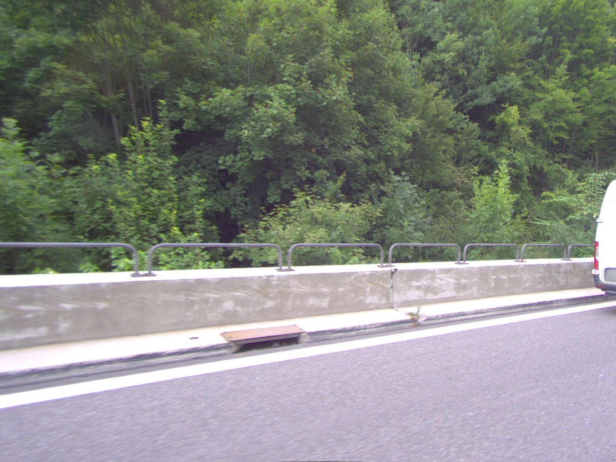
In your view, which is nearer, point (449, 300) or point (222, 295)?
point (222, 295)

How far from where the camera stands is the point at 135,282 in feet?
15.7

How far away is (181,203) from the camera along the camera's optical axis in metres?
11.9

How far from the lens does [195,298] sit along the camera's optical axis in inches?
203

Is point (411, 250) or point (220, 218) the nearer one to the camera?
point (411, 250)

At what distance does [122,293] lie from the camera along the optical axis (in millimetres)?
4736

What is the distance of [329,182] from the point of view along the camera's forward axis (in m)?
12.8

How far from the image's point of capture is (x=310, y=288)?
235 inches

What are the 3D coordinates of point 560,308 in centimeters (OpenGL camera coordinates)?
(508, -149, -740)

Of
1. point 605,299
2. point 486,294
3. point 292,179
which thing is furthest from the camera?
point 292,179

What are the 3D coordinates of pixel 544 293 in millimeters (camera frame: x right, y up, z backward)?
(5305, -1349, -8275)

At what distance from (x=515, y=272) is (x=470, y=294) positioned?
5.11ft

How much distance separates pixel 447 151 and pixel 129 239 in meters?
18.0

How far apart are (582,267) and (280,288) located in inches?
213

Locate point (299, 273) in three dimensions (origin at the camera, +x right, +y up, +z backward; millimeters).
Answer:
(-121, -628, -5864)

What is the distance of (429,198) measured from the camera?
1920 cm

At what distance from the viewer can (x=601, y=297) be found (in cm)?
628

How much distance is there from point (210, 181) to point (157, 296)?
9.26 m

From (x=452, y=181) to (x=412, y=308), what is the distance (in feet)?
58.3

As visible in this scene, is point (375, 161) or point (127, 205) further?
point (375, 161)

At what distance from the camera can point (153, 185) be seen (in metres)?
11.5

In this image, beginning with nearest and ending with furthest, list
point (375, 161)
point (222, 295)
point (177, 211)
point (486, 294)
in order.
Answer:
point (222, 295), point (486, 294), point (177, 211), point (375, 161)

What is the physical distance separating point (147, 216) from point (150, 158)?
165 centimetres
